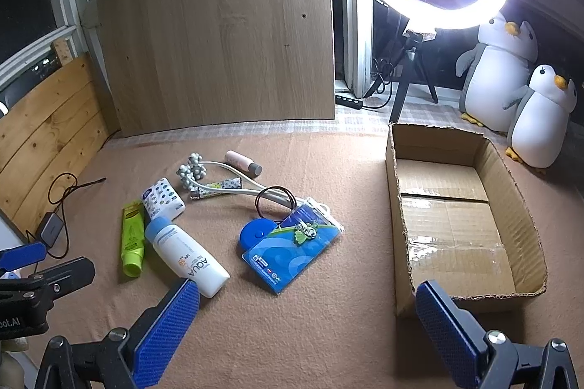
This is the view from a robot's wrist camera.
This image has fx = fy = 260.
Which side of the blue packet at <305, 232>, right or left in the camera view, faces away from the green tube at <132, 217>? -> Right
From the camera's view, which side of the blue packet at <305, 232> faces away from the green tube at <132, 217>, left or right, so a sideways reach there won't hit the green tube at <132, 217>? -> Right
